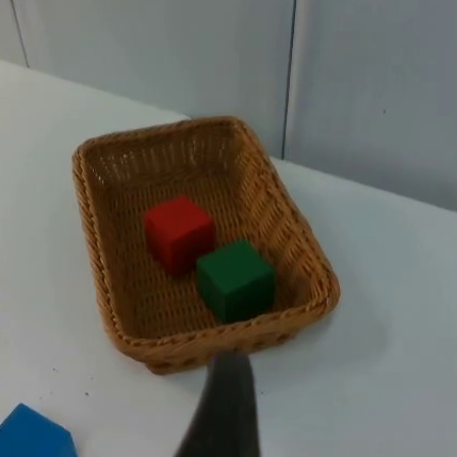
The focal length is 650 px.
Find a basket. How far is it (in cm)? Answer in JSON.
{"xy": [210, 159], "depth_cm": 72.1}
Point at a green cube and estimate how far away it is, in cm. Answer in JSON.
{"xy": [237, 280], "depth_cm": 54.0}
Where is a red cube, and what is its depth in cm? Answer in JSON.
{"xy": [179, 228], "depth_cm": 59.0}
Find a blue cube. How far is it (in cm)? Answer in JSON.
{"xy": [26, 435], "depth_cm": 46.6}
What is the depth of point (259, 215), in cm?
64.8
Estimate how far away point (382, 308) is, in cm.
59.3
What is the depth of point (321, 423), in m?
0.51
